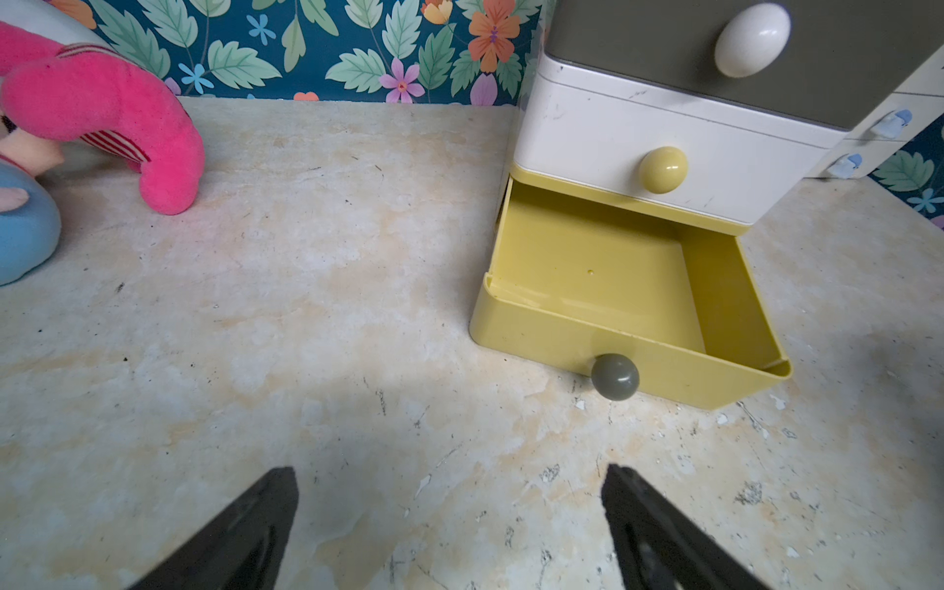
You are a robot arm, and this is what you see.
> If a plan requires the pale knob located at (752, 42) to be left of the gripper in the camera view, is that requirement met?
no
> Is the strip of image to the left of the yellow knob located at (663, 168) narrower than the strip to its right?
no
